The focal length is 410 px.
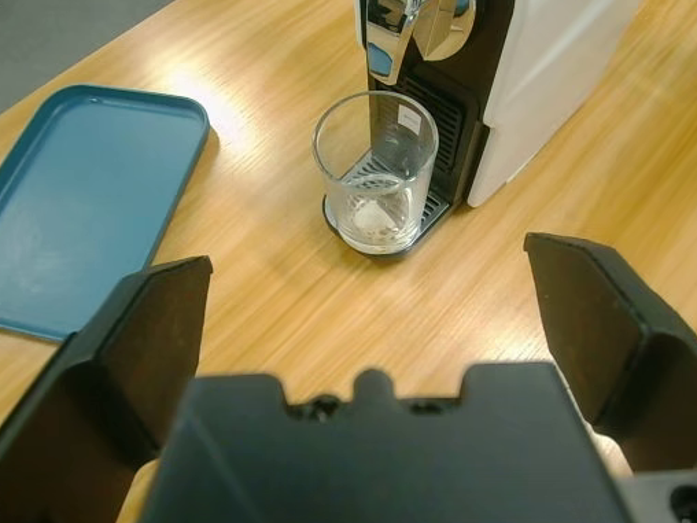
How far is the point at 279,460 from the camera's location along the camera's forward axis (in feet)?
0.156

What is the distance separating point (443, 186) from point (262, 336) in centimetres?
17.5

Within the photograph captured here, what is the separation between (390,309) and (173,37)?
38.1cm

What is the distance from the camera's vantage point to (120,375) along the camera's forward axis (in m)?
0.075

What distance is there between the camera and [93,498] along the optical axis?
7.2cm

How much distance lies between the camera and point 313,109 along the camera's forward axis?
1.309 feet

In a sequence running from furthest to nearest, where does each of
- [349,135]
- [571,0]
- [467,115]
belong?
[349,135]
[467,115]
[571,0]

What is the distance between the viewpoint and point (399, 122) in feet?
0.872

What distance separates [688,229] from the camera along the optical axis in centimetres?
31.7

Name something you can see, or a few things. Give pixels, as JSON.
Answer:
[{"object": "glass tumbler", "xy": [376, 172]}]

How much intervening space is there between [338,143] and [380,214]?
5.5cm

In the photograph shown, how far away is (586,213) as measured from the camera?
330 millimetres

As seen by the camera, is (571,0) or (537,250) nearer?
(537,250)

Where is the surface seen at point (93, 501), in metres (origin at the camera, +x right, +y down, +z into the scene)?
(-0.046, 0.043, 0.072)

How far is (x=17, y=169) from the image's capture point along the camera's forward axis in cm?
38.2

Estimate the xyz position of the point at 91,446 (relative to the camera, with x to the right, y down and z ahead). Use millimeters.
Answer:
(-46, 33, 72)

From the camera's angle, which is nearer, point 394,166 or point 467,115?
point 467,115

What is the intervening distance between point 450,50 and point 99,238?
0.996 feet
